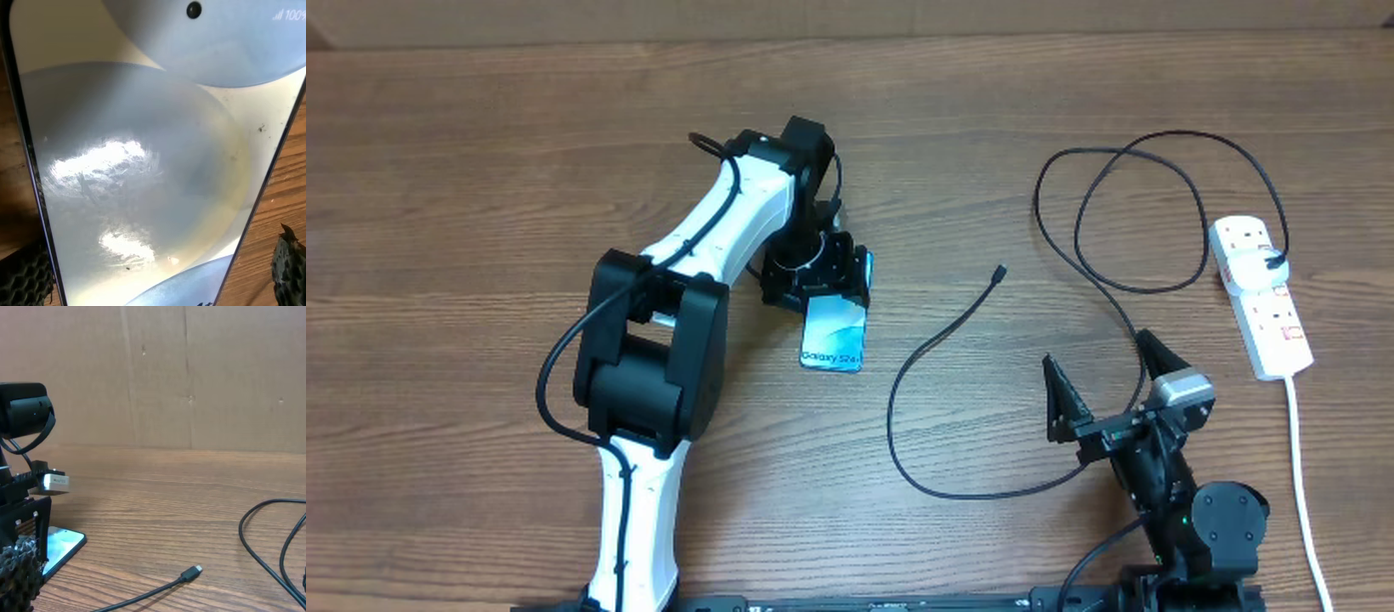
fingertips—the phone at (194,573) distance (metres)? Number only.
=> 0.237
